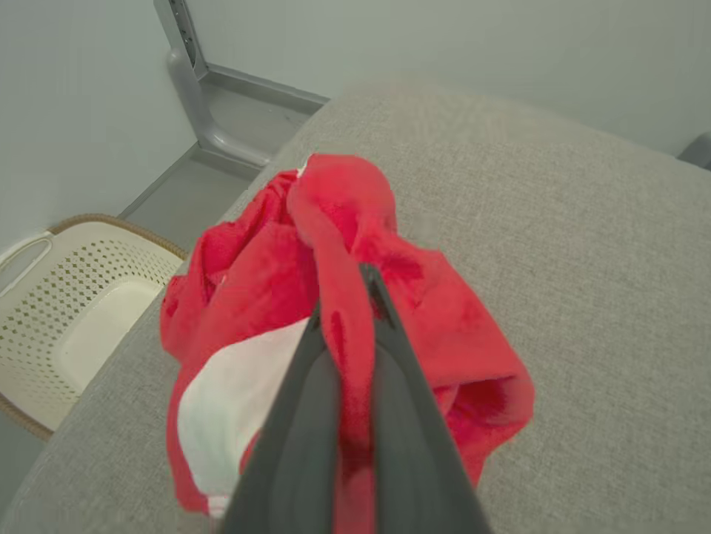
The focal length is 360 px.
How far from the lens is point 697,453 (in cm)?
18.2

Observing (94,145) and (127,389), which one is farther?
(94,145)

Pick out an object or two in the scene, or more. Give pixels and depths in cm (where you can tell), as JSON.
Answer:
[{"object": "cream laundry basket", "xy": [91, 282], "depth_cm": 56.0}, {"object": "red garment", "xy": [432, 334]}]

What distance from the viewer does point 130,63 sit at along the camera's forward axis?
488mm

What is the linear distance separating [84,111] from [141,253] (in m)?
0.220

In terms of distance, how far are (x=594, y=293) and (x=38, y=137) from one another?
60.3cm

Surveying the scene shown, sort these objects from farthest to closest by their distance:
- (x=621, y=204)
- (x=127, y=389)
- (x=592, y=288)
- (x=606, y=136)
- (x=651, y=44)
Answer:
(x=651, y=44) > (x=606, y=136) > (x=621, y=204) > (x=592, y=288) > (x=127, y=389)

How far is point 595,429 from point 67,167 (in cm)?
63.1

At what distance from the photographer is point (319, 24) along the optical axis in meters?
0.637

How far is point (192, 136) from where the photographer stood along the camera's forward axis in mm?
657

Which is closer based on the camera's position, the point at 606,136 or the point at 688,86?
the point at 606,136

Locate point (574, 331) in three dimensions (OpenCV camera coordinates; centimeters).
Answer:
(12.6, 3.7, 21.3)

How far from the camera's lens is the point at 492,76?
1.962 feet

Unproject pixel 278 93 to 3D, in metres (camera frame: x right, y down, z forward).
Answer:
(-0.170, -0.384, 0.781)

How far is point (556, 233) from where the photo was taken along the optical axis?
249 millimetres

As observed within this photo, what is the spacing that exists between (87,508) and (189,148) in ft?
2.046

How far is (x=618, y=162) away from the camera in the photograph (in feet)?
0.975

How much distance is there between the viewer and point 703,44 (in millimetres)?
456
